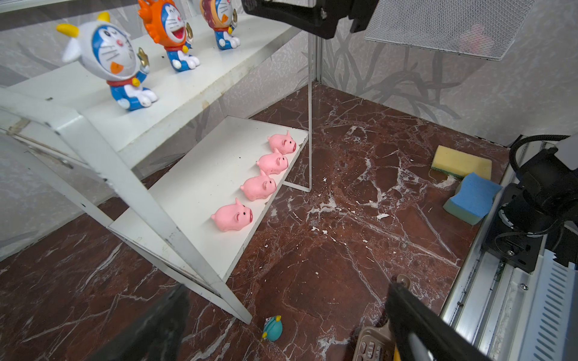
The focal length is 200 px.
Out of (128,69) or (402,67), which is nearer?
(128,69)

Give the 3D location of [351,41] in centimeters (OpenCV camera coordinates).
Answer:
(24.4, -49.8, 78.3)

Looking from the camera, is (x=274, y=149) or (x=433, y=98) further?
(x=433, y=98)

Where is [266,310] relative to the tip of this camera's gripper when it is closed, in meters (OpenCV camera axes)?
(-0.036, 0.161, 0.257)

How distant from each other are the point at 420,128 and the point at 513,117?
0.225m

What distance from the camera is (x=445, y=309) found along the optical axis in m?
0.330

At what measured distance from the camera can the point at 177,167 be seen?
1.178 ft

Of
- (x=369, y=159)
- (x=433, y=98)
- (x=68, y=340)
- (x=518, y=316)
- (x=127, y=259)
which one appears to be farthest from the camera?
(x=433, y=98)

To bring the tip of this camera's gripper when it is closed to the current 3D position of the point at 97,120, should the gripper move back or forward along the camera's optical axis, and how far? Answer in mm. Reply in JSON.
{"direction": "forward", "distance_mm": 33}

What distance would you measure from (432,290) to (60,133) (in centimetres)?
47.5

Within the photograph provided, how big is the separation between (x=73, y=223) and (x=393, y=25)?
1016 millimetres

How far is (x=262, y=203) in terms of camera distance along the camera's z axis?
0.292 meters

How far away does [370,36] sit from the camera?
629 mm

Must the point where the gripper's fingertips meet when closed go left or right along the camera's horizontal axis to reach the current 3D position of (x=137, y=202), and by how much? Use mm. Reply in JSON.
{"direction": "left", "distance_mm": 84}

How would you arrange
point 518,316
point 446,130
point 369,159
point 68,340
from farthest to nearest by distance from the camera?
1. point 446,130
2. point 369,159
3. point 68,340
4. point 518,316

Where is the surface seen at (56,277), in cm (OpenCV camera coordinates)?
(-48.3, 19.1, 42.1)

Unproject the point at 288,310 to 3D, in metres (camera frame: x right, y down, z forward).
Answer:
(0.001, 0.210, 0.349)

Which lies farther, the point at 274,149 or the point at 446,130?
the point at 446,130

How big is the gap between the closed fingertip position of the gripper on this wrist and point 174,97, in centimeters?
13.8

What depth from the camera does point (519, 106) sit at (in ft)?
1.786

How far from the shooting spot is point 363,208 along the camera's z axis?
464 mm

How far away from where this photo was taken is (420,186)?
49.0 cm

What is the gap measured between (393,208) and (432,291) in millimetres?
161

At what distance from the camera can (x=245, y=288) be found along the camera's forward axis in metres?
0.376

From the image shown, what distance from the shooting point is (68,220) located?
0.538 metres

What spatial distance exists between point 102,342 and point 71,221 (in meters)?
0.335

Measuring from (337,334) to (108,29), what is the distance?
412 mm
